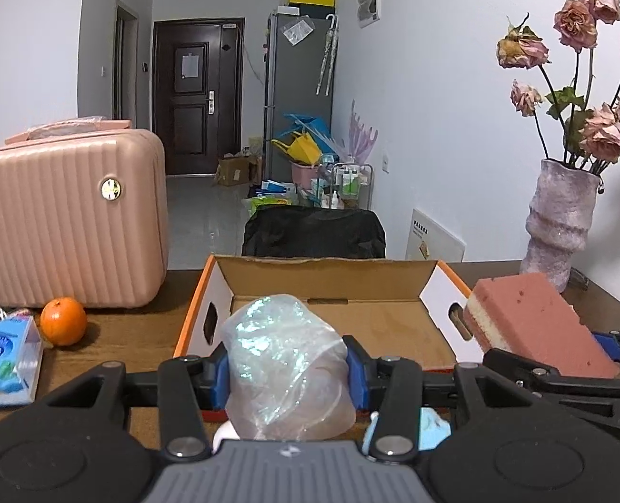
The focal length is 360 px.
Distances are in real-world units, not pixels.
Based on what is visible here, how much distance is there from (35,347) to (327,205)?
188.4 centimetres

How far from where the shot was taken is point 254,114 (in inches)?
171.82

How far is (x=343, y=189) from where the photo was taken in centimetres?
195.3

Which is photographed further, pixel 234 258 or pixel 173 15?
pixel 173 15

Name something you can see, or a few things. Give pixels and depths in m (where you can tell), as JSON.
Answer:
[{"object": "crumpled clear plastic bag", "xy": [286, 366]}, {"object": "orange", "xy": [64, 321], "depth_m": 0.341}, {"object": "pink ribbed suitcase", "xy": [65, 223], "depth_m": 0.361}, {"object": "open cardboard box", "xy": [327, 271], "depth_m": 0.490}]

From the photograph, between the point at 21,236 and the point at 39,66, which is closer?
the point at 21,236

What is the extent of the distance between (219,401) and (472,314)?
16.6 cm

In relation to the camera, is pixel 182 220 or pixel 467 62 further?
pixel 182 220

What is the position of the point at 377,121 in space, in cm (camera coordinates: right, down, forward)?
(39.8, -75.1, 194.5)

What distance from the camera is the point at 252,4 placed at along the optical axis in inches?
144.66

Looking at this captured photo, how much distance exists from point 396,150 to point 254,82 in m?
3.178

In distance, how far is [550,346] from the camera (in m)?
0.162

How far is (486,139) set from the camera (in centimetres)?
103.5

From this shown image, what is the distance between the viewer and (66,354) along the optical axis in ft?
1.125

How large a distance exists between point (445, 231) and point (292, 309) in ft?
4.247

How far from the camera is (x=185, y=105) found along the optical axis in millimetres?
4095

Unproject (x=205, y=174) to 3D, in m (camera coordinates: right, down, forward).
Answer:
(-1.389, -1.025, 4.529)

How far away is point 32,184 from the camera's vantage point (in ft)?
1.083
